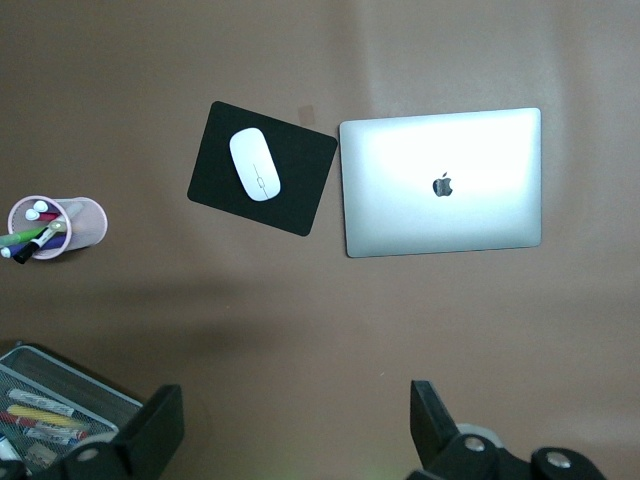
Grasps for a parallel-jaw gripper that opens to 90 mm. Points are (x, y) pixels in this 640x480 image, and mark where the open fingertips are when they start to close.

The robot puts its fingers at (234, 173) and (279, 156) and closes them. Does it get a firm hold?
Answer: Yes

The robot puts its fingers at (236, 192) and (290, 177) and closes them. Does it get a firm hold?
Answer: Yes

